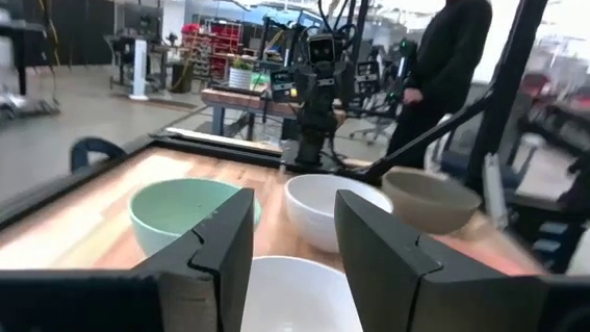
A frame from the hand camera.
The fingertips would draw even with the white bowl seen at 312,189 after a forward move of 38cm.
Centering the tool tip on the white bowl seen at 312,189 calls for a sideways translation of 6cm right.
